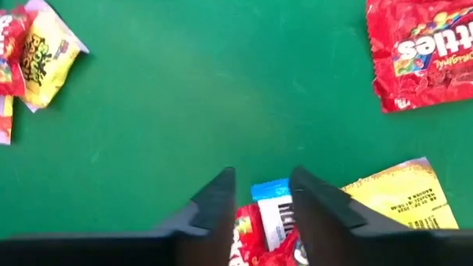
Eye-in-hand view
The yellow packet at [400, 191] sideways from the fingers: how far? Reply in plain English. Relative to the jaws, the side-to-side position of the yellow packet at [400, 191] is 3.4 in right.
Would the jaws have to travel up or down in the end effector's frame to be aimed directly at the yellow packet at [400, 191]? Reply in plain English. In the gripper frame, the vertical direction toward the yellow packet at [400, 191] is down.
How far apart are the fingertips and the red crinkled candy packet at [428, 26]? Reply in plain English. From the end effector fingertips to the red crinkled candy packet at [428, 26] it is 5.3 in.
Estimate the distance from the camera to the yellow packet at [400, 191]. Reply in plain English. The yellow packet at [400, 191] appears at a camera distance of 6.1 in.
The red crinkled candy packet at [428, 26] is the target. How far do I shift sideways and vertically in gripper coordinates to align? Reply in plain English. In the gripper's frame, pointing the fingers straight at the red crinkled candy packet at [428, 26] calls for a shift of 3.9 in right and 2.5 in up.
